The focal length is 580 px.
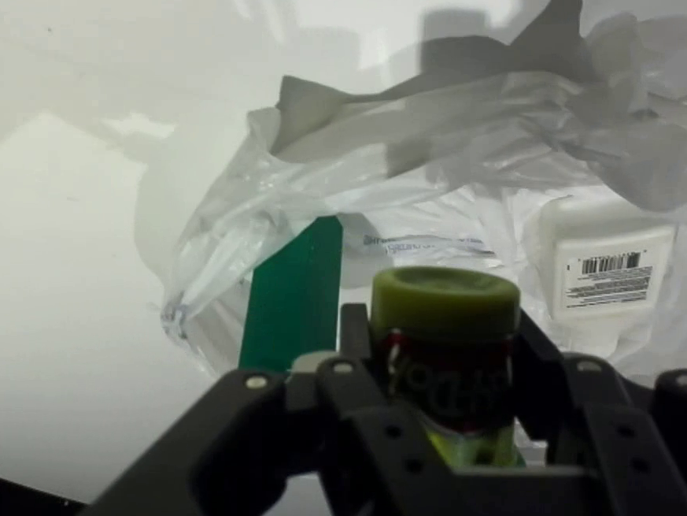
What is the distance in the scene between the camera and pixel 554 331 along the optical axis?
0.372 m

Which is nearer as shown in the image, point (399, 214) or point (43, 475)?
point (399, 214)

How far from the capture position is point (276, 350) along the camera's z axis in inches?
9.83

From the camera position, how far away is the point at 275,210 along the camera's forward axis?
0.868 feet

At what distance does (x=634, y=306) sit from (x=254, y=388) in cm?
27.6

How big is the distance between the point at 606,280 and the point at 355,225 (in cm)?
13.7

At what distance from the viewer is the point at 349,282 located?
36.5cm

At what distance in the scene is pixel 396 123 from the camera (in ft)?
0.853

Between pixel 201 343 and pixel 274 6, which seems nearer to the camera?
pixel 274 6

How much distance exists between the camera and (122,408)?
1.749 feet

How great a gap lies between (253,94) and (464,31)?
100 mm

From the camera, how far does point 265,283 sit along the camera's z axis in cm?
28.0

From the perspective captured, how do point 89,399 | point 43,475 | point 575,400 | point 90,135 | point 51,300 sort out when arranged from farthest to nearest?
1. point 43,475
2. point 89,399
3. point 51,300
4. point 90,135
5. point 575,400

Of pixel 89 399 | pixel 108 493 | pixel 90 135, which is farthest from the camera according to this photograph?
pixel 89 399

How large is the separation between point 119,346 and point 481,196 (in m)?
0.308

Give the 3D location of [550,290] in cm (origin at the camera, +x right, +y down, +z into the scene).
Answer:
(11.8, 1.8, 33.3)

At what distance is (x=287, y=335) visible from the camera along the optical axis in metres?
0.253

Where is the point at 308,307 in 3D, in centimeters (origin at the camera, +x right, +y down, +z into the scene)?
(-1.6, 2.3, 26.3)

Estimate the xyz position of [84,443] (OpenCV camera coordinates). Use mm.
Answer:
(-271, 194, 595)

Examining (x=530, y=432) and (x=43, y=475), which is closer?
(x=530, y=432)

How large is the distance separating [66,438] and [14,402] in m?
0.079

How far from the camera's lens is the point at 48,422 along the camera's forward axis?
0.559m

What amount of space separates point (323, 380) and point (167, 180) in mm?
230
